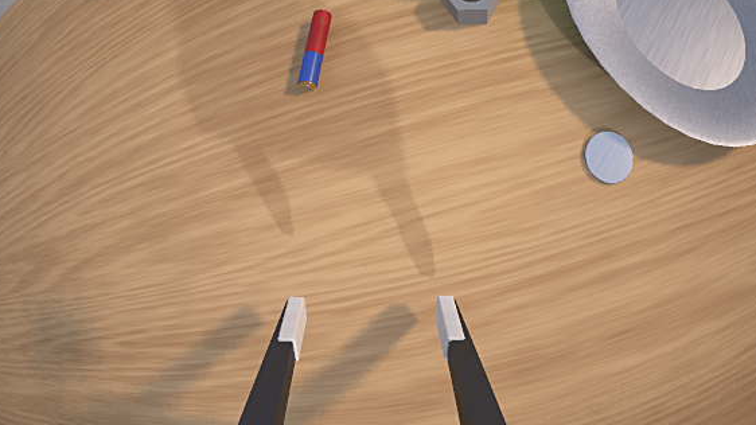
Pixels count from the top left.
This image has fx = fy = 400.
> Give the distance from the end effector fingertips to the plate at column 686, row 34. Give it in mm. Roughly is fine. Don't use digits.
Two hundred fourteen millimetres.
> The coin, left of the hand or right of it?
Right.
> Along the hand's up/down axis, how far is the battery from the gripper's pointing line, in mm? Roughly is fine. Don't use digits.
Ninety-five millimetres up.
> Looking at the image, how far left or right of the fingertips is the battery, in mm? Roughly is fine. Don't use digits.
Twenty-nine millimetres left.
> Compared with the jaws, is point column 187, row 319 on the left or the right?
Left.
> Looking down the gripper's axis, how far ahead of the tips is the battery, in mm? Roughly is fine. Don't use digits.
Eighty-three millimetres.
